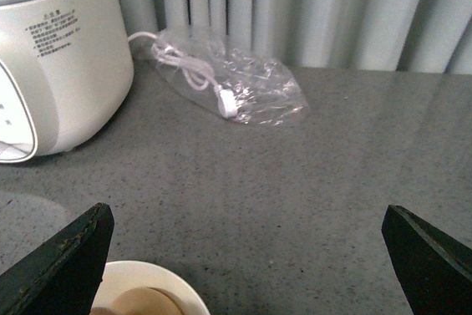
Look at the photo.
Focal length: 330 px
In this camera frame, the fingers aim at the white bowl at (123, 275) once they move down.
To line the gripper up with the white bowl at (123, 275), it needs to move 6.6 centimetres to the left.
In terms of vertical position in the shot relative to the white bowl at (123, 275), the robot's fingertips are further up.
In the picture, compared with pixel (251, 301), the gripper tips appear higher.
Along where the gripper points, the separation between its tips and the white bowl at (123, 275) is 6.2 centimetres.
